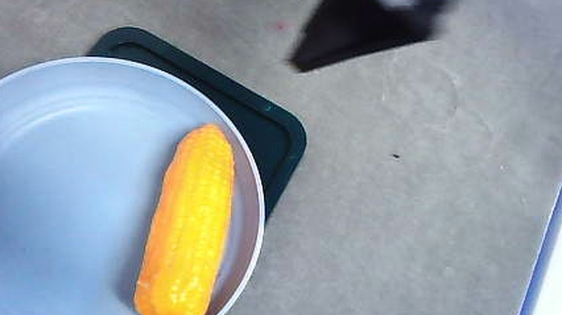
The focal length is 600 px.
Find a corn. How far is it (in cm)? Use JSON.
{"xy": [186, 228], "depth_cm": 36.0}
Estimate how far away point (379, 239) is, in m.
0.43
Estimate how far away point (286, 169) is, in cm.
42.9
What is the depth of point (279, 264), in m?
0.41
